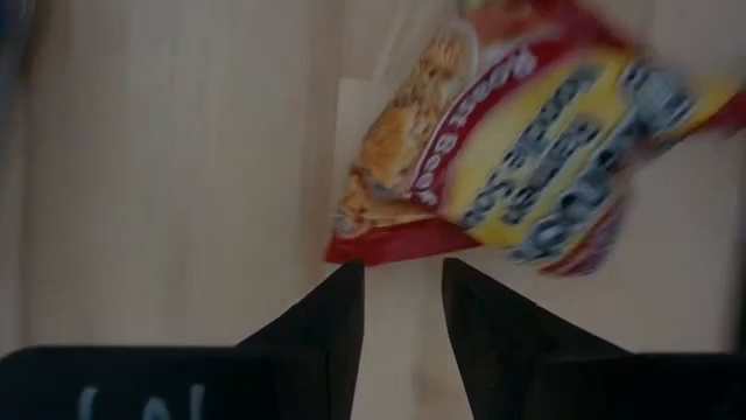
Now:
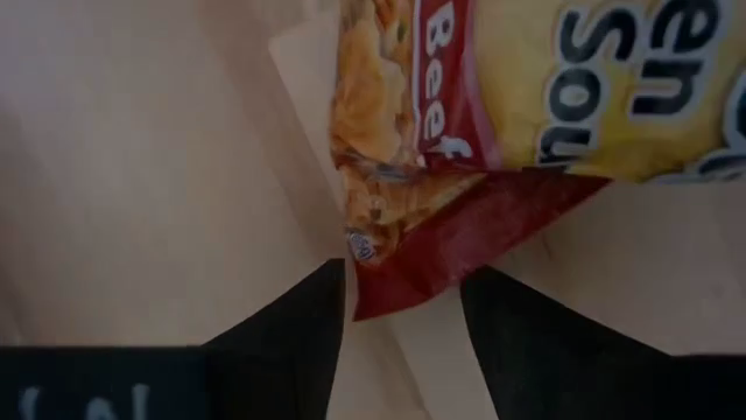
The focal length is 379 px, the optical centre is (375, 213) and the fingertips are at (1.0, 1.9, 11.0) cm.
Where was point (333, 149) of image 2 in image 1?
[356, 164]
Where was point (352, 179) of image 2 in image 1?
[357, 185]
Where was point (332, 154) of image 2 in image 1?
[352, 165]
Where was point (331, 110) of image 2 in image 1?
[363, 140]
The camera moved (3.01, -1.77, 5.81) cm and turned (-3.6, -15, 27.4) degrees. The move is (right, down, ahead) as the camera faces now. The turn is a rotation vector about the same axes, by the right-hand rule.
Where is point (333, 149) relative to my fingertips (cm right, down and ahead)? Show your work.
In image 1: (356, 164)
Lens distortion: small
Corrected for the turn = (356, 164) rotated by (3.6, 15, -27.4) degrees = (426, 130)
Parallax in x = 426 - 333 = 93 px
Pixels from centre = 426 - 375 = 51 px
Depth = (focal length · move right - pixels from centre · move ahead) / parallax = (379 · 3.01 - 51 · 5.81) / 93 = (1140.79 - 296.31) / 93 = 844.48 / 93 = 9.1 cm
Right of the camera = (x - centre x) · depth / focal length = (333 - 375) · 9.1 / 379 = -1.0 cm
Down from the camera = (y - centre y) · depth / focal length = (149 - 213) · 9.1 / 379 = -1.5 cm
From the fingertips = (right, down, depth) - fingertips = (-1.0, -1.5, 9.1) - (1.0, 1.9, 11.0) = (-2.0, -3.4, -1.9) cm
Between the fingers? no
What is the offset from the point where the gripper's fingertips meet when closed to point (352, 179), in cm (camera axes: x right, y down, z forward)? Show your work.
In image 1: (357, 185)
Lens distortion: small
Corrected for the turn = (357, 185) rotated by (3.6, 15, -27.4) degrees = (437, 149)
Parallax in x = 437 - 352 = 85 px
Pixels from centre = 437 - 375 = 62 px
Depth = (focal length · move right - pixels from centre · move ahead) / parallax = (379 · 3.01 - 62 · 5.81) / 85 = (1140.79 - 360.22) / 85 = 780.57 / 85 = 9.2 cm
Right of the camera = (x - centre x) · depth / focal length = (352 - 375) · 9.2 / 379 = -0.6 cm
Down from the camera = (y - centre y) · depth / focal length = (179 - 213) · 9.2 / 379 = -0.8 cm
From the fingertips = (right, down, depth) - fingertips = (-0.6, -0.8, 9.2) - (1.0, 1.9, 11.0) = (-1.6, -2.7, -1.8) cm
Between the fingers? no
